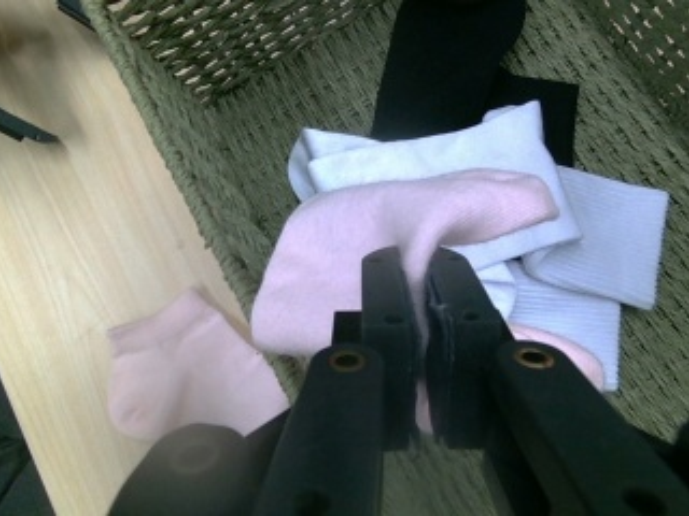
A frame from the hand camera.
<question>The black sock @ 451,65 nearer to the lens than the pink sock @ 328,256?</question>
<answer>no</answer>
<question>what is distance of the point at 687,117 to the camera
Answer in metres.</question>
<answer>~0.258 metres</answer>
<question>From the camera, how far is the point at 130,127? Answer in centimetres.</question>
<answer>~33.4 centimetres</answer>
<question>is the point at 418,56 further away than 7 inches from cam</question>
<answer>yes</answer>
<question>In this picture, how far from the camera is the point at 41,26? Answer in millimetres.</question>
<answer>~359 millimetres</answer>
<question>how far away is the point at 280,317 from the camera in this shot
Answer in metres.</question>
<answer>~0.142 metres</answer>
